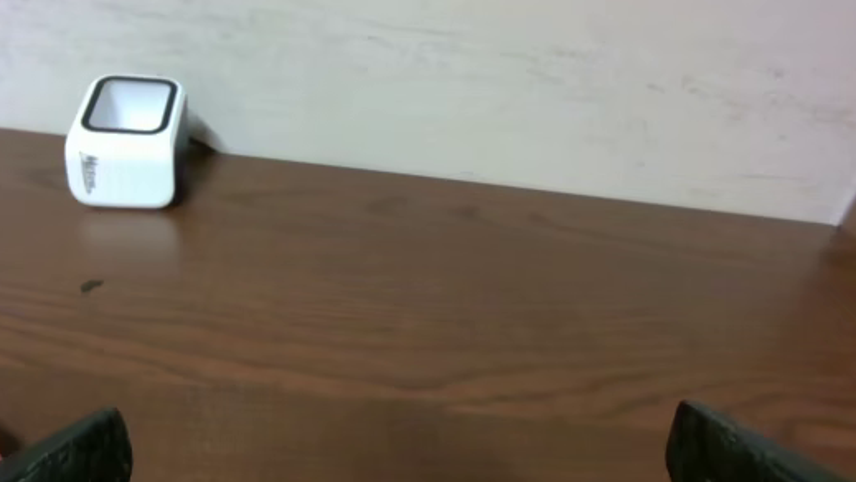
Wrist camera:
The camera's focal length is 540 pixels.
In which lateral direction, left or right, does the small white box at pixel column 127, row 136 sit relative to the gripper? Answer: Left!
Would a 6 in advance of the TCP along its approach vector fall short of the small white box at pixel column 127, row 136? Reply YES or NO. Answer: YES
